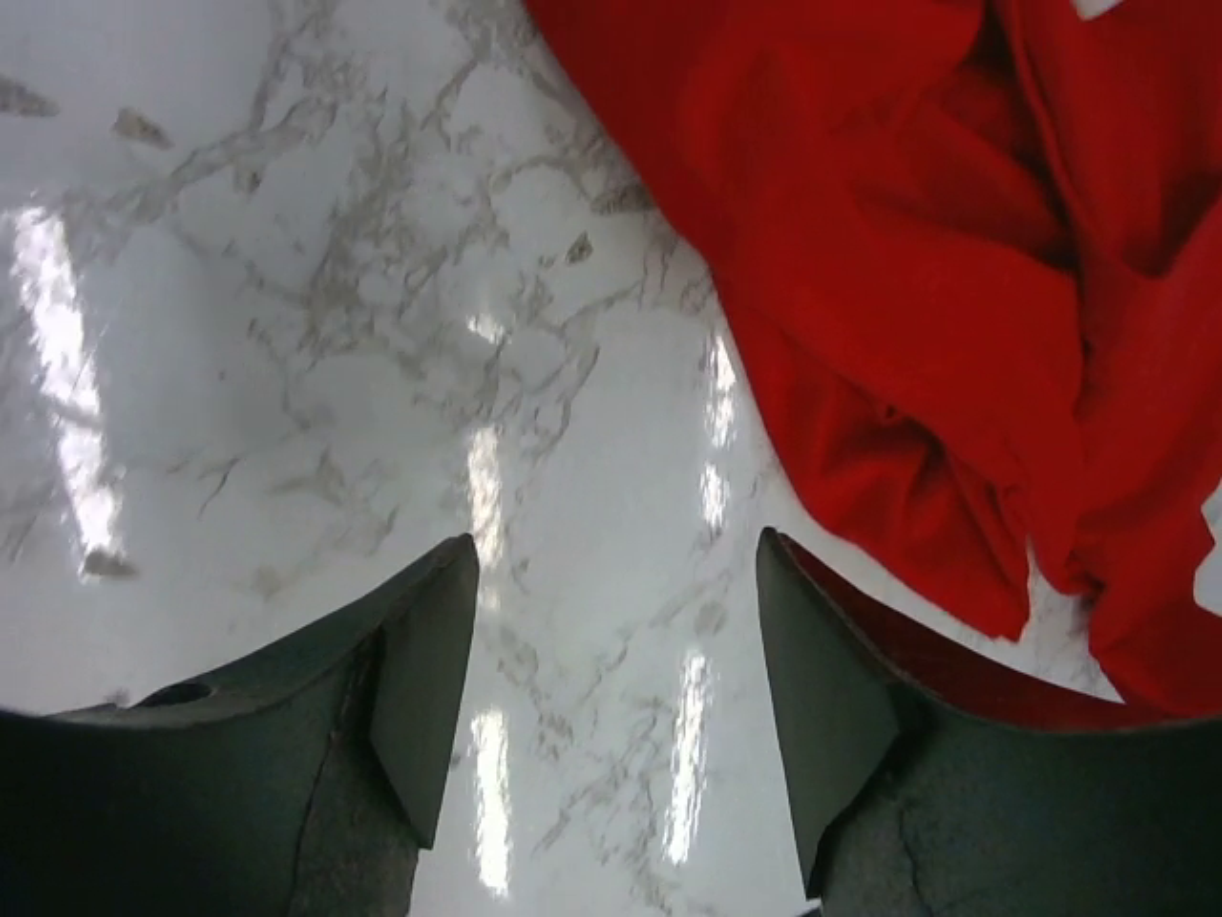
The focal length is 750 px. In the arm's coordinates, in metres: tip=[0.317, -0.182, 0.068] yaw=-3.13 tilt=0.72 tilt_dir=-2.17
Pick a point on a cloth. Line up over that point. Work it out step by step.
Cloth: pixel (948, 201)
Spot straight below the gripper: (521, 474)
Error right in the image ≈ 0.117 m
Error up in the image ≈ 0.068 m
Image right, in the arm's axes = (cos(yaw), sin(yaw)) = (cos(-3.13), sin(-3.13)) = (-1.000, -0.012)
Image up, in the arm's axes = (-sin(yaw), cos(yaw)) = (0.012, -1.000)
Move = error right * image right + error up * image up = 0.117 * (-1.000, -0.012) + 0.068 * (0.012, -1.000) = (-0.116, -0.069) m
New position = tip + move = (0.317, -0.182) + (-0.116, -0.069) = (0.201, -0.251) m
Length of the move = sqrt((-0.116)^2 + (-0.069)^2) = 0.135 m
Lined up to begin with (within 0.02 m)? 0.135 >= 0.02, so no
